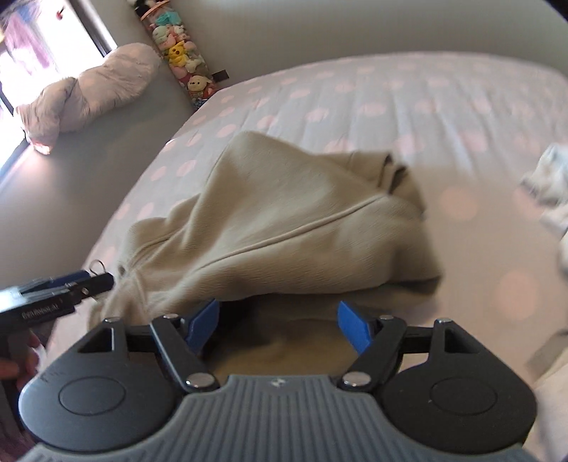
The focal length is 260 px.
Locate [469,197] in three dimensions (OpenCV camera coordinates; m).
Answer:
(0.331, -0.078, 0.370)

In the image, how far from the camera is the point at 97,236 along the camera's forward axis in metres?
1.389

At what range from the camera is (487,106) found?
1.553 feet

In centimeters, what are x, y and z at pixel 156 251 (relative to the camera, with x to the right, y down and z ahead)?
(-15.1, 1.0, 30.7)

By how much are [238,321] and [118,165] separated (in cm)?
165.6

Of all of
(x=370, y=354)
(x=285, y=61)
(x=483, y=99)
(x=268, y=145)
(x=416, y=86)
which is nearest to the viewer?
(x=370, y=354)

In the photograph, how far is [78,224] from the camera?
1.264 metres

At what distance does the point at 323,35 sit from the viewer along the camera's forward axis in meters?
1.384

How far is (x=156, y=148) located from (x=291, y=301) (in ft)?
6.219

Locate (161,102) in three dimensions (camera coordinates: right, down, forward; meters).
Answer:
(-0.894, -1.077, 1.714)

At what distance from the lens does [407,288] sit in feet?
0.907

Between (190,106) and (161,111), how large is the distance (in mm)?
344

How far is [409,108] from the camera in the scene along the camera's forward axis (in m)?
0.566

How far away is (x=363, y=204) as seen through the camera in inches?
10.72

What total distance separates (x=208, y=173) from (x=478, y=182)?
634 millimetres

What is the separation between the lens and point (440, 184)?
0.408 metres

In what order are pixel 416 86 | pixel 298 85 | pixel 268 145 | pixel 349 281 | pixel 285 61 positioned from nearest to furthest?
pixel 349 281, pixel 268 145, pixel 416 86, pixel 298 85, pixel 285 61

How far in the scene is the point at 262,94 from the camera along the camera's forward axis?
0.913m

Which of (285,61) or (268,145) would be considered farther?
(285,61)

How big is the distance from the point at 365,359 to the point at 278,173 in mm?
302

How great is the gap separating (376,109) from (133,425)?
0.739m

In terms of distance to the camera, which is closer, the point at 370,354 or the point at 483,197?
the point at 370,354

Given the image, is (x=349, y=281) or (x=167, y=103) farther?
(x=167, y=103)
